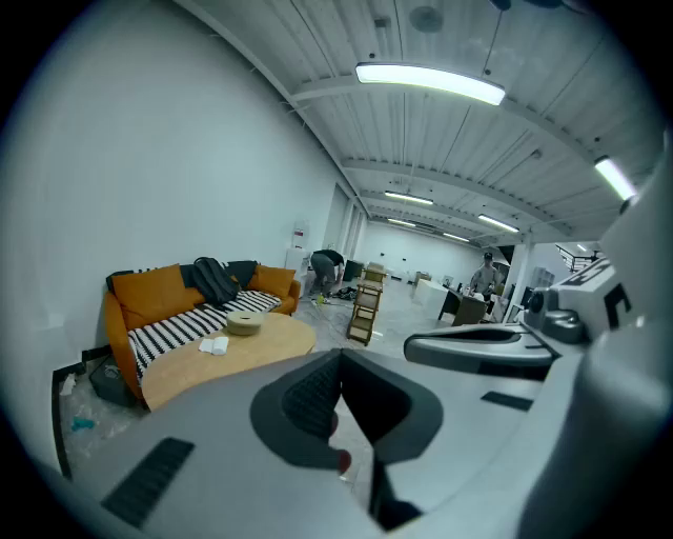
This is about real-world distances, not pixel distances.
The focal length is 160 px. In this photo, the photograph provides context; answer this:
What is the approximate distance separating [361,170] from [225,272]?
306.7 centimetres

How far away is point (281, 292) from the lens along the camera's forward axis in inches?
64.85

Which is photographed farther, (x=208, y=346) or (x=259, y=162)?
(x=259, y=162)

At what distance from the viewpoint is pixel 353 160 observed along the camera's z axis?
2.933 m

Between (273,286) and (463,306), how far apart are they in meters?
3.007

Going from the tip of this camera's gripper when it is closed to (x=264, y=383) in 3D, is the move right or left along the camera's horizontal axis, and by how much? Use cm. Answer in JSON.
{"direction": "left", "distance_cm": 4.1}

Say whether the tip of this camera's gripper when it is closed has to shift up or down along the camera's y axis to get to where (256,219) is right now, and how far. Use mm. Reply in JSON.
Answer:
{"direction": "up", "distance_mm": 661}

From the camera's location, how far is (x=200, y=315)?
36.43 inches

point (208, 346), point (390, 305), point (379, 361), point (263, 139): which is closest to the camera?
point (379, 361)

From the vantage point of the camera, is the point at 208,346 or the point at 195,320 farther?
the point at 195,320

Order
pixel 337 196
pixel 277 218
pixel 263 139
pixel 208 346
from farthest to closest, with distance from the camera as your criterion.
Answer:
pixel 337 196 > pixel 277 218 > pixel 263 139 > pixel 208 346

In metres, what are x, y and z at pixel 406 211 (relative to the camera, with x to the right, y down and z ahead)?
(2.232, -1.893, 4.634)

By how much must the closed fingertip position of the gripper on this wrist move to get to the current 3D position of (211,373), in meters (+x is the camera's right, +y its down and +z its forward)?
(-0.535, 0.383, 0.390)

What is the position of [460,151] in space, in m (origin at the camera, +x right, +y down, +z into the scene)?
(1.807, -1.746, 1.632)

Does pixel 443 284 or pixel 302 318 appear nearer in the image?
pixel 302 318

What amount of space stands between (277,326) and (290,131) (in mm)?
2384

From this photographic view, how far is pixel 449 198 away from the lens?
3.335 metres

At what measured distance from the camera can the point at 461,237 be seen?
4.267 m

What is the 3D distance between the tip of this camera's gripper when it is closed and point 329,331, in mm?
1933

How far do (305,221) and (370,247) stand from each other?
328.1 centimetres

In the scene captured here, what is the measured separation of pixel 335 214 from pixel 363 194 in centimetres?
127.3

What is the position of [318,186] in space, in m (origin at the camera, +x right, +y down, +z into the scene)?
(-0.342, -1.582, 2.783)

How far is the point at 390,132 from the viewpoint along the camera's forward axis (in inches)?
72.19

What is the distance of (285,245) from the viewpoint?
2388 mm

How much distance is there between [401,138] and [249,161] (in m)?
2.147

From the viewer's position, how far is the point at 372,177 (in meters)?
3.604

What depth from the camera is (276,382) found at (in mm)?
63
